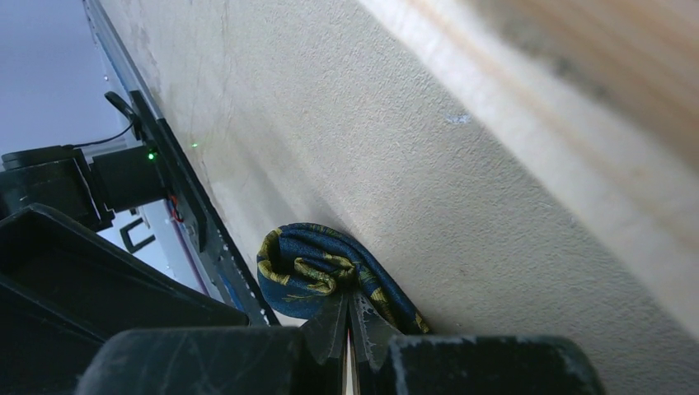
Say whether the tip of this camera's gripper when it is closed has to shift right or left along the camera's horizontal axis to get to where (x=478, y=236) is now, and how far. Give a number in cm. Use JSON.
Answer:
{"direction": "right", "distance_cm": 3.5}

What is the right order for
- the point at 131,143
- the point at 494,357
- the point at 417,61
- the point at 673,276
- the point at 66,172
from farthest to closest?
the point at 131,143 > the point at 66,172 > the point at 417,61 > the point at 673,276 > the point at 494,357

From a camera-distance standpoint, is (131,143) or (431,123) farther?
(131,143)

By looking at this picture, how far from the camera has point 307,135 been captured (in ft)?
0.485

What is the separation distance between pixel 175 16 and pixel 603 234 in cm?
26.4

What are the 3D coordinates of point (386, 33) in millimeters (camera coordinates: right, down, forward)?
(8, -46, 96)

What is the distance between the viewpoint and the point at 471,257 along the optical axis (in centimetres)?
9.9

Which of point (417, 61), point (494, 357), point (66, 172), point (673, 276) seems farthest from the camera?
point (66, 172)

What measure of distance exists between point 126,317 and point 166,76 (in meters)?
0.262

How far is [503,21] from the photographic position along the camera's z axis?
0.233 ft

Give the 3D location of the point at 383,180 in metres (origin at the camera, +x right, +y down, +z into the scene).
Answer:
(0.009, -0.007, 0.119)

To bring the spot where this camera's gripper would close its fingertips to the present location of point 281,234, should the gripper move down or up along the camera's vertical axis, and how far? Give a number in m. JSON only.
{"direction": "up", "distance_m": 0.023}

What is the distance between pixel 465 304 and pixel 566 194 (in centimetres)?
4.9

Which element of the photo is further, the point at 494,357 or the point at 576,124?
the point at 576,124

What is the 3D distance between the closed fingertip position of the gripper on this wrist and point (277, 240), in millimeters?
36

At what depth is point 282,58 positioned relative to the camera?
0.470 feet

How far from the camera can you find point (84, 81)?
0.569m

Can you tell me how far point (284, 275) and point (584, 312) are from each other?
0.106m

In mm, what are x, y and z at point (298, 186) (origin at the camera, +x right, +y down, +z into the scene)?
(-27, -8, 171)

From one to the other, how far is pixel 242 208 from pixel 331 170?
0.137 metres

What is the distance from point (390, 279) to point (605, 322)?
0.230ft

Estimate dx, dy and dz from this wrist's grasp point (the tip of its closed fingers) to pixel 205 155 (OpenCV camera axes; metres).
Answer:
(-0.119, -0.074, 0.143)

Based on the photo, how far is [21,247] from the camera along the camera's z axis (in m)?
0.114

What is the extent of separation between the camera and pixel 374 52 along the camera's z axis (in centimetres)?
10.2

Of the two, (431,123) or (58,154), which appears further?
(58,154)

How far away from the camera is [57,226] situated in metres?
0.116

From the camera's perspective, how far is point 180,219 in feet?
1.387
